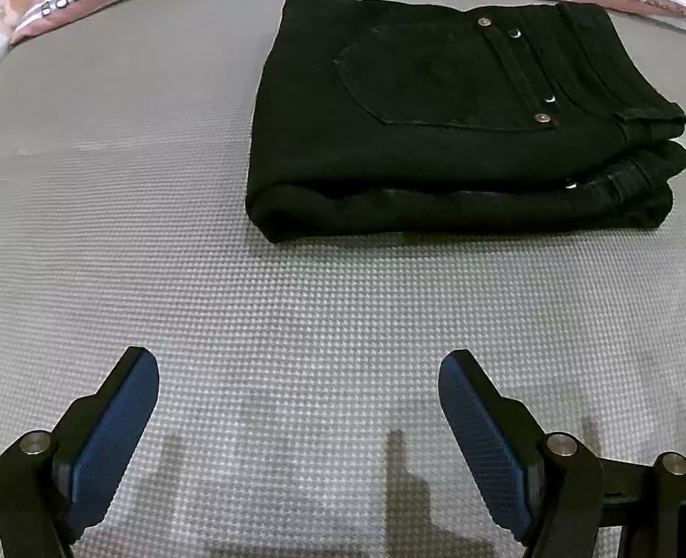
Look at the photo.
Tell me which of pixel (272, 318) and pixel (460, 125) is more distant from the lens.
=> pixel (460, 125)
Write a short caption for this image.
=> Gripper facing folded black jeans
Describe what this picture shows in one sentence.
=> A folded pair of black jeans lies on a grey textured fabric surface, with the two blue-padded fingers of a black gripper in the foreground.
